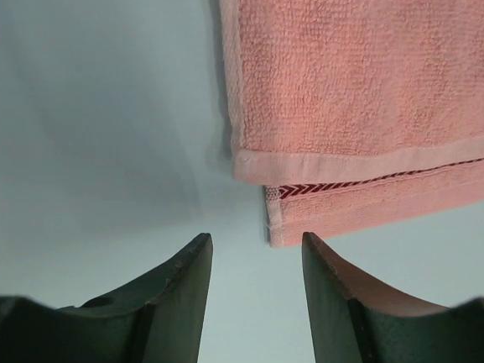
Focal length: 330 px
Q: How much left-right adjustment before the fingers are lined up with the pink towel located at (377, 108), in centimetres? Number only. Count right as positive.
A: 5.9
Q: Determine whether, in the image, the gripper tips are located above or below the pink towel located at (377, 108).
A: below
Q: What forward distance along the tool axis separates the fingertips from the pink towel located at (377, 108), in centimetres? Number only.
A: 5.2
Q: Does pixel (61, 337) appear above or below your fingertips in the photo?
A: below
